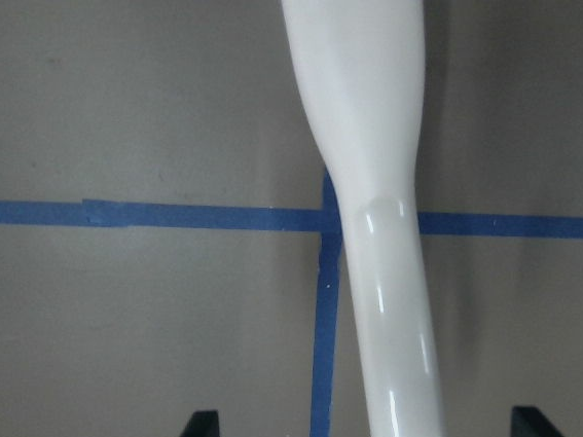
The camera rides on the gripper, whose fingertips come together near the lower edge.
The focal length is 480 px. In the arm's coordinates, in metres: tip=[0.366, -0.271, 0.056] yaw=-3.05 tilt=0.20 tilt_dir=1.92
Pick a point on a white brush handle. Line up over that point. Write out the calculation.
White brush handle: pixel (358, 50)
Going straight down, the gripper lands at: (363, 422)
Gap right in the picture ≈ -0.001 m
Gap up in the picture ≈ 0.116 m
Picture right, in the arm's axes = (cos(yaw), sin(yaw)) = (cos(-3.05), sin(-3.05)) = (-0.996, -0.091)
Picture up, in the arm's axes = (-sin(yaw), cos(yaw)) = (0.091, -0.996)
Move = gap right · picture right + gap up · picture up = -0.001 · (-0.996, -0.091) + 0.116 · (0.091, -0.996) = (0.012, -0.115) m
Goal = tip + move = (0.366, -0.271) + (0.012, -0.115) = (0.378, -0.386) m
Distance to move = √(0.012² + (-0.115)²) = 0.116 m
Lined up to begin with (within 0.02 m)? 0.116 ≥ 0.02, so no
